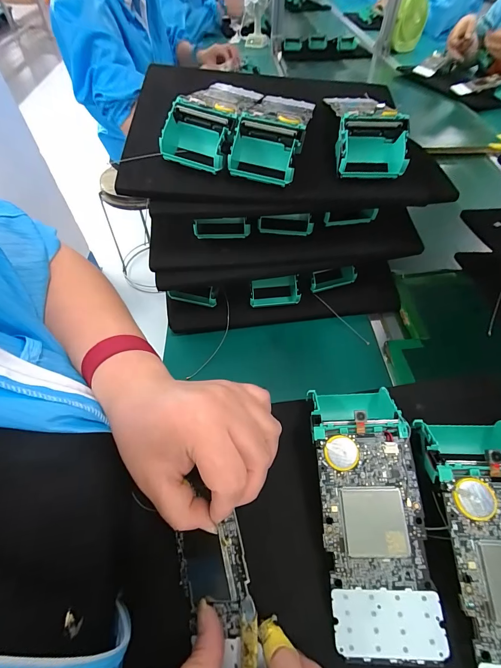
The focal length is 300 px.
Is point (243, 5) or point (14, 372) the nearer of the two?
point (14, 372)

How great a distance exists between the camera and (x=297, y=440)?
0.266m

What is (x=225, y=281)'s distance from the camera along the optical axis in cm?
38.8

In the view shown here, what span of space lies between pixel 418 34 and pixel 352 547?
5.767 ft

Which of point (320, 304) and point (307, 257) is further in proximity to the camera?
point (320, 304)

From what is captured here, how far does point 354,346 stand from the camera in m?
0.429

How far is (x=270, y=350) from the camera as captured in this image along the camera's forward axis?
0.438 meters

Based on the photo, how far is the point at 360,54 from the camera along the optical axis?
1.228 metres

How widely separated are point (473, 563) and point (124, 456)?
0.229 meters

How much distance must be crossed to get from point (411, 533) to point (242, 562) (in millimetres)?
116

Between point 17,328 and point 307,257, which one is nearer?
point 17,328

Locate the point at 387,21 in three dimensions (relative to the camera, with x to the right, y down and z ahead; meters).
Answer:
(0.538, -1.226, 1.193)

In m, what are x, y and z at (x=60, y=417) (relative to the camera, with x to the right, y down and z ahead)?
(-0.120, 0.053, 0.192)

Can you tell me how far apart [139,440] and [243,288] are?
0.278m

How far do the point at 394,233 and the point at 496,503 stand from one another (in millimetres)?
307

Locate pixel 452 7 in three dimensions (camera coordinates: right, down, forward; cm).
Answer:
(89.9, -145.4, 135.1)

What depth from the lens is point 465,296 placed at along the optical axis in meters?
0.449

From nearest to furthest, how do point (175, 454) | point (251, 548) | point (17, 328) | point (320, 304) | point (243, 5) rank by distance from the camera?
point (175, 454), point (17, 328), point (251, 548), point (320, 304), point (243, 5)

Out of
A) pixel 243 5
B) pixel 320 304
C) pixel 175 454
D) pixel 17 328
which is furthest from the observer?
pixel 243 5

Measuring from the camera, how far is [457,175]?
74.7 centimetres

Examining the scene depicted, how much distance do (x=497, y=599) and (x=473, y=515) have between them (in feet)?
0.140

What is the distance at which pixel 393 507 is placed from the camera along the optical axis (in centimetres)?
21.1

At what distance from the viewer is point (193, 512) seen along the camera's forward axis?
0.185 meters
